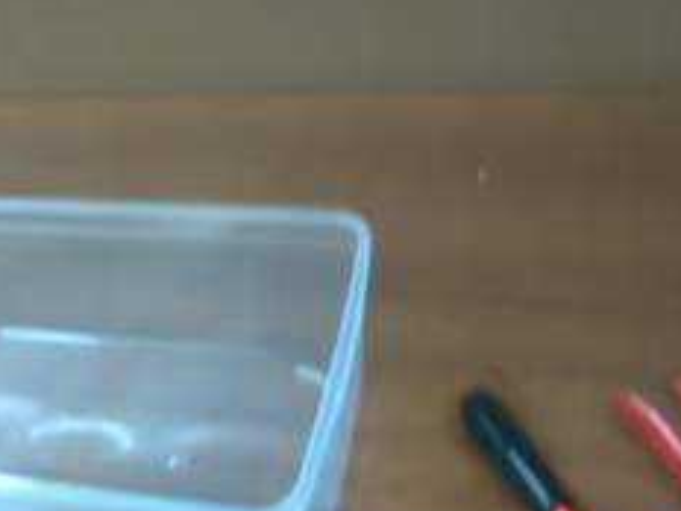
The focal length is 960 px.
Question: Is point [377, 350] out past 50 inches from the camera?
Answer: nope

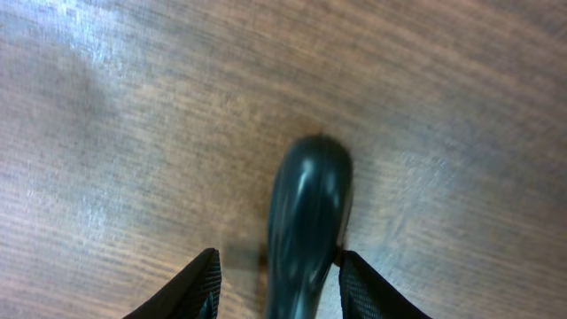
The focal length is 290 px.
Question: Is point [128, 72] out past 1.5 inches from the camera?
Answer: yep

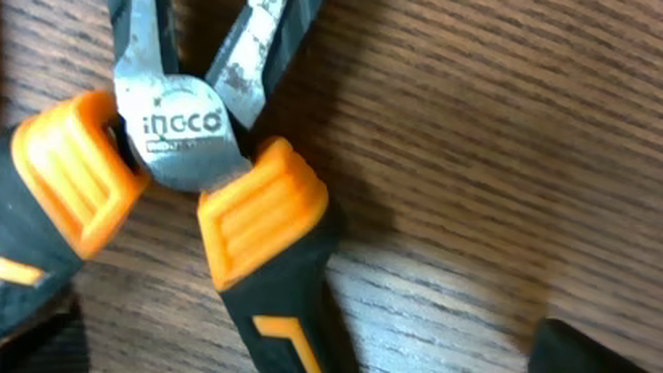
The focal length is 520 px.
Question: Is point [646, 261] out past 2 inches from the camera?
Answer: yep

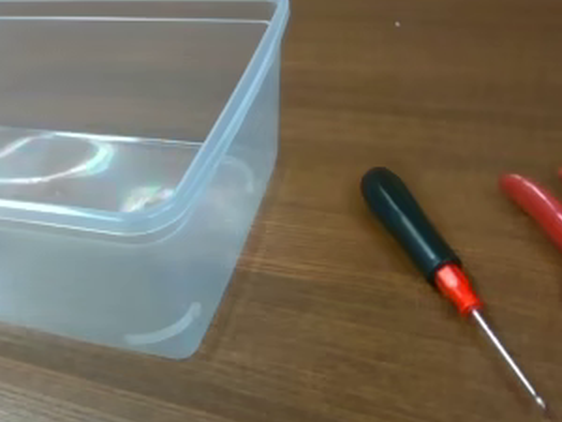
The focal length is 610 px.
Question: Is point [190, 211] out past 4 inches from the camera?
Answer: yep

